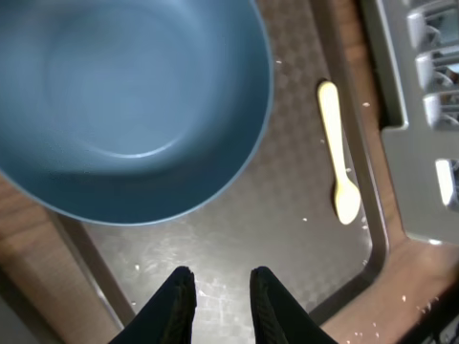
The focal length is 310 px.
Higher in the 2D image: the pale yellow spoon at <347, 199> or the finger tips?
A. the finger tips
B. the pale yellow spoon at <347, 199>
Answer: B.
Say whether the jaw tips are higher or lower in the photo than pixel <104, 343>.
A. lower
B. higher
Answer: B.
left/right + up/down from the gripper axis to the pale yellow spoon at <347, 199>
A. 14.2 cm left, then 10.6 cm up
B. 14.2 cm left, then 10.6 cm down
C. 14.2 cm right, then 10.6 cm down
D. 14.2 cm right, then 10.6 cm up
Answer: C.
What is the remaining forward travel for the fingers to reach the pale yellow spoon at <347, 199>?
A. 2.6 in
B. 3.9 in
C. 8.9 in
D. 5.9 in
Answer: C.
